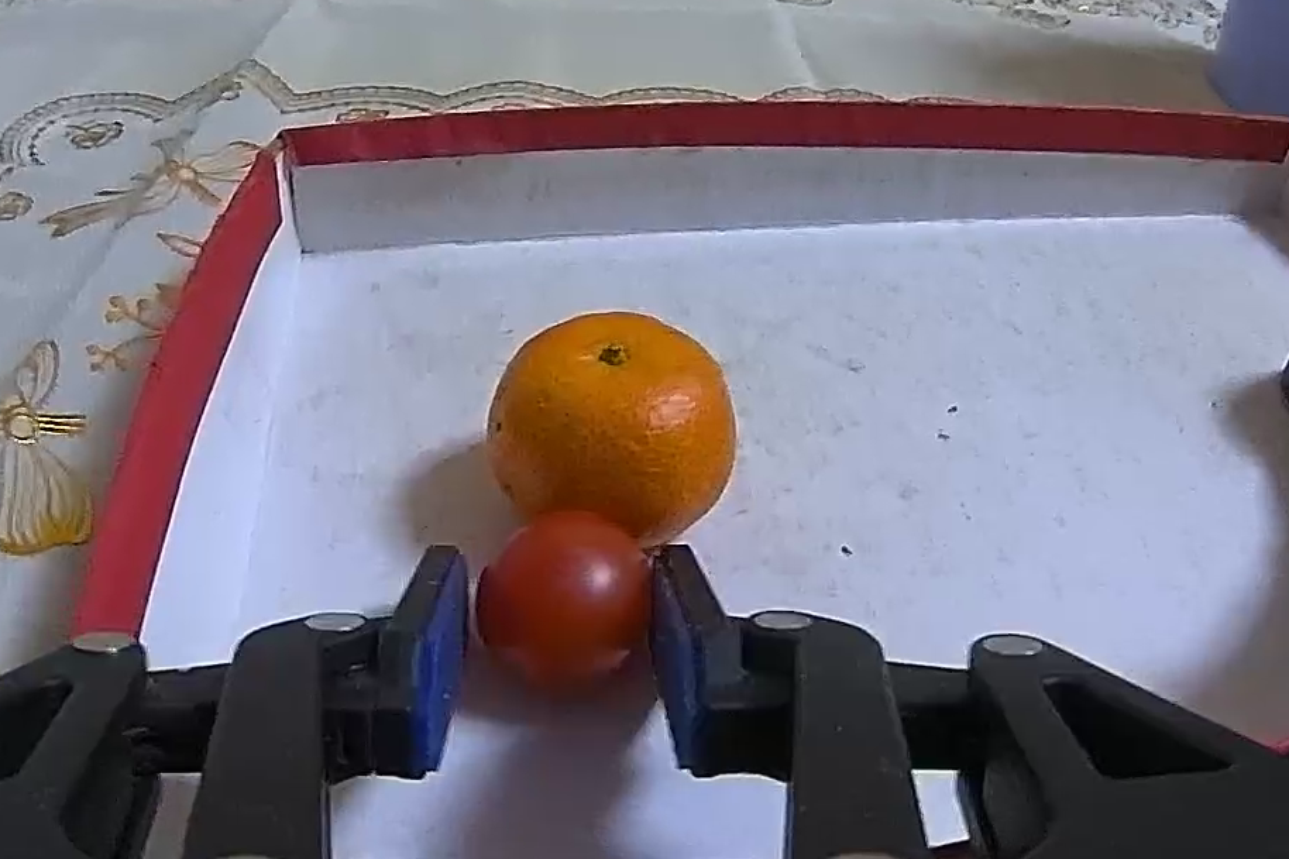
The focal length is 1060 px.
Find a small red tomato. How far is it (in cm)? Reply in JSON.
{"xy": [564, 593], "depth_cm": 14.6}
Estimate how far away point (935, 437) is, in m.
0.209
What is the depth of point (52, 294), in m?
0.257
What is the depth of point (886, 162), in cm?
27.0
